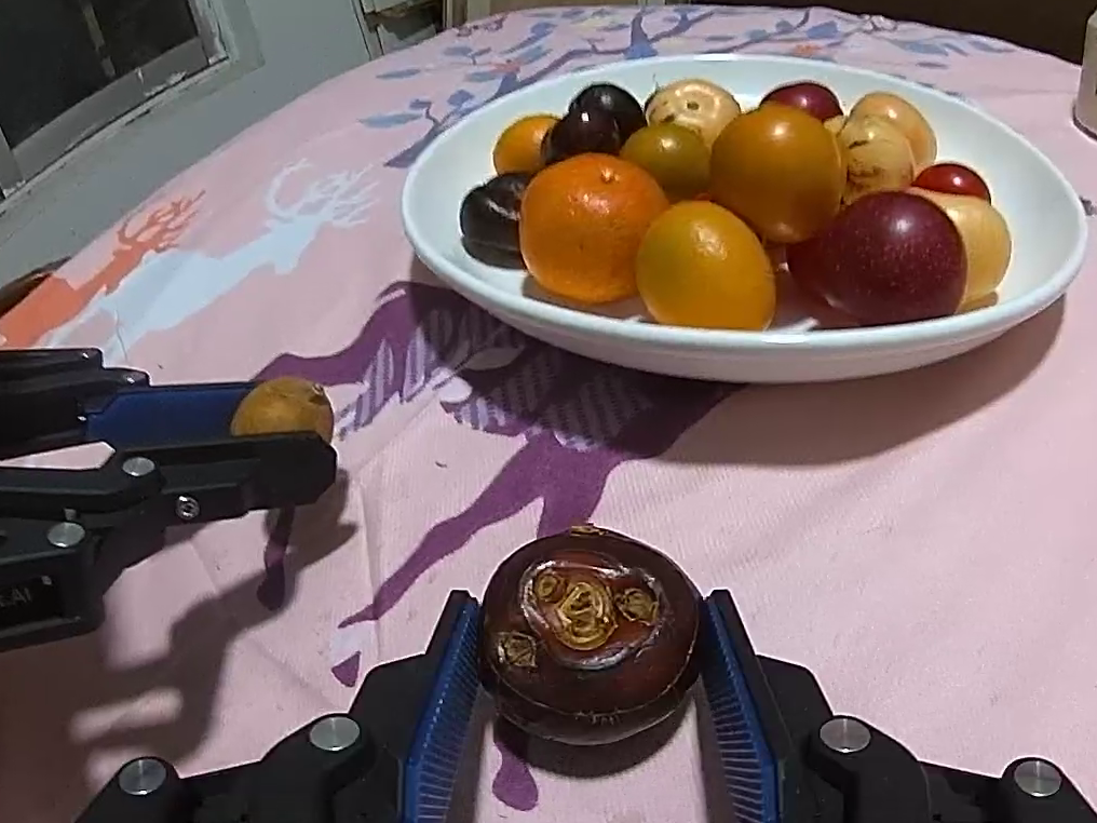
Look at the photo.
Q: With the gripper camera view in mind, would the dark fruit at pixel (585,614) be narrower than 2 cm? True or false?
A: false
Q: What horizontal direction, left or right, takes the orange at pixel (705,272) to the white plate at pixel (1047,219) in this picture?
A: right
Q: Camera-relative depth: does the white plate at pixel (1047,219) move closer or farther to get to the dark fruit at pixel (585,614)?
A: closer
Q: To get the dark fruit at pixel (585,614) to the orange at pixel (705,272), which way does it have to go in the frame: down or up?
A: up
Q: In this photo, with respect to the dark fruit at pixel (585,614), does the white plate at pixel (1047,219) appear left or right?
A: right
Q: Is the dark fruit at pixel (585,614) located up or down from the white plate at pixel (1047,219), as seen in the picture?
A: down
